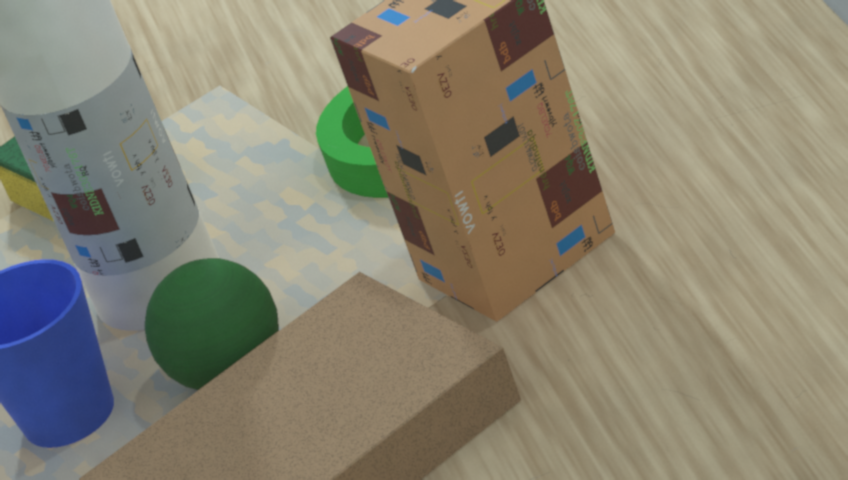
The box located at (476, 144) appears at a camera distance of 1.29 meters.
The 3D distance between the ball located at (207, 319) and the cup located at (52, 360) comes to 0.08 meters.
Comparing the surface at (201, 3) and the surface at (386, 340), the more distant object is the surface at (201, 3).
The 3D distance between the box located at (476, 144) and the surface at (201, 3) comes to 0.47 meters.
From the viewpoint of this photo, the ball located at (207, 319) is 1.32 meters away.
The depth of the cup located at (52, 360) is 1.32 meters.
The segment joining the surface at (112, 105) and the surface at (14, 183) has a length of 0.22 meters.
